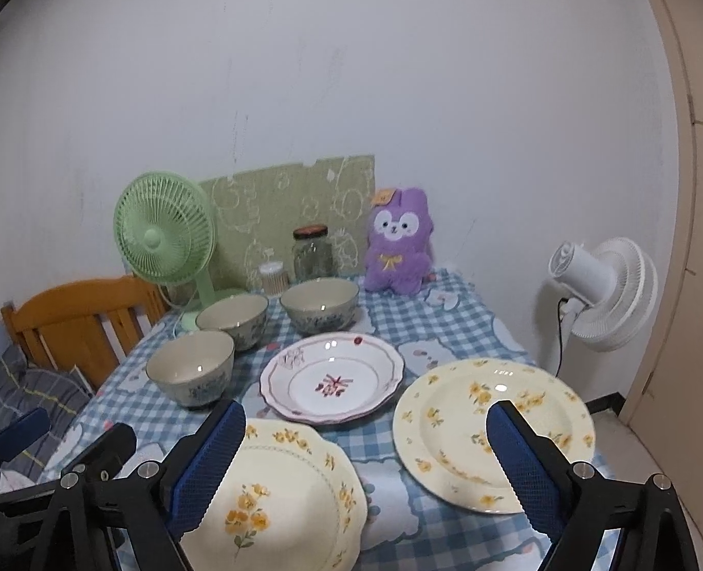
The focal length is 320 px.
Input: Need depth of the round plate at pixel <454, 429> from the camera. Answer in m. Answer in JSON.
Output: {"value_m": 0.290}
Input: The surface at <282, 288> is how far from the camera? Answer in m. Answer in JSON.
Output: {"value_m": 0.682}
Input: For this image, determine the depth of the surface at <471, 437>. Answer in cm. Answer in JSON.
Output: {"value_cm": 27.8}
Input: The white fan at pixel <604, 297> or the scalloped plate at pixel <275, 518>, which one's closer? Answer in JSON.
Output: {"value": "scalloped plate"}
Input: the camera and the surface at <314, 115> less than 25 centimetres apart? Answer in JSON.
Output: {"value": false}
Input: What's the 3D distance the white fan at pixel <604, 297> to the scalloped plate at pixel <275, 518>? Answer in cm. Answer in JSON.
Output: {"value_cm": 74.8}
